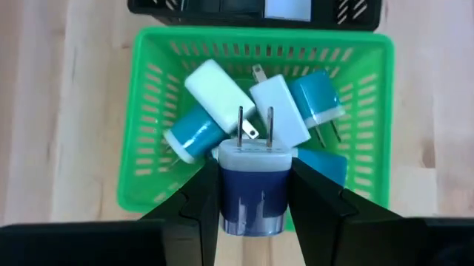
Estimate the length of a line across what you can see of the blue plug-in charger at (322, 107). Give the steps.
True size ≈ 2.6 cm
Opposite edges: (303, 117), (338, 100)
Apparent size = √((338 − 303)² + (117 − 100)²) = 39 px
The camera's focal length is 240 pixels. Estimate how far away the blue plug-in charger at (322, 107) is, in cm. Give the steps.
Depth = focal length × true size / apparent size = 240 × 2.6 / 39 = 16.0 cm
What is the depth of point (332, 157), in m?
0.15
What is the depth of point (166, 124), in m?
0.18
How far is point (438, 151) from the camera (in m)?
0.18
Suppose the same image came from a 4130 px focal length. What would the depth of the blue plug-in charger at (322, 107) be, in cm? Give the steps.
Depth = focal length × true size / apparent size = 4130 × 2.6 / 39 = 275.3 cm
